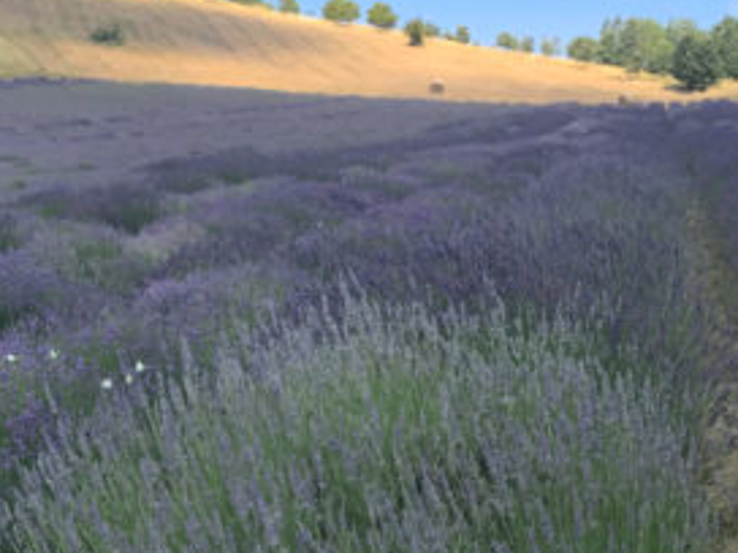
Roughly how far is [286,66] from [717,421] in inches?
2771

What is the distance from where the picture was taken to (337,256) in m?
5.87

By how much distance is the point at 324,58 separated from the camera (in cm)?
7560

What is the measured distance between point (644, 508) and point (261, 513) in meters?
0.78

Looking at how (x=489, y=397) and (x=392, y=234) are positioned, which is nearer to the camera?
(x=489, y=397)

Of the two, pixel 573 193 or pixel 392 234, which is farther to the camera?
pixel 573 193

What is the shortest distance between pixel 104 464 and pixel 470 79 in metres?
72.9

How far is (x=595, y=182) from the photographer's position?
28.7 ft

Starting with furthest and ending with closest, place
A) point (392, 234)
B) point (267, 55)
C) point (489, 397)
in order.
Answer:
point (267, 55), point (392, 234), point (489, 397)

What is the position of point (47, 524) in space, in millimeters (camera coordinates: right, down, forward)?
(-649, 552, 2619)

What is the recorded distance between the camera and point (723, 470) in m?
3.84

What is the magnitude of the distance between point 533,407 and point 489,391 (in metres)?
0.12

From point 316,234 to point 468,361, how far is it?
3983 mm

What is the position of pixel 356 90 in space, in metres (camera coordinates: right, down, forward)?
(0.11, -11.20, 65.29)

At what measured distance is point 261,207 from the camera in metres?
9.35

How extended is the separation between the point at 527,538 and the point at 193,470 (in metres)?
0.80

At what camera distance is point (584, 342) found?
3449 millimetres

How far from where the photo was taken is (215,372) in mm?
3593

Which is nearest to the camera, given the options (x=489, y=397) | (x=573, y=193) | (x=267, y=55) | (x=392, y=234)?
(x=489, y=397)

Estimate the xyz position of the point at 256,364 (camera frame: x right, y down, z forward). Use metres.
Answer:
(-0.27, 0.25, 3.18)

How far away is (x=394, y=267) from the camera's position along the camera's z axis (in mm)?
4840

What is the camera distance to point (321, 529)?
2414 mm
